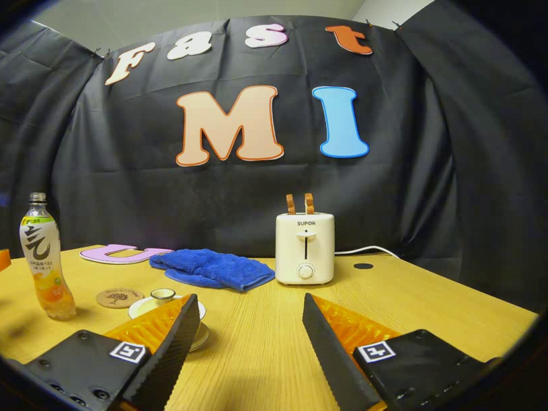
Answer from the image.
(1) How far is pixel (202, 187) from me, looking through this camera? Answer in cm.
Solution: 73.6
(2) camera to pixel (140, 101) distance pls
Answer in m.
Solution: 0.726
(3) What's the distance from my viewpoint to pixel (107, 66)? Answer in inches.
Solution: 28.8
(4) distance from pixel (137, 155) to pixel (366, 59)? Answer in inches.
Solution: 42.4
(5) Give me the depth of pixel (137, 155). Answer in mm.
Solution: 746
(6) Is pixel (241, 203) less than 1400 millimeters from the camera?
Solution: yes
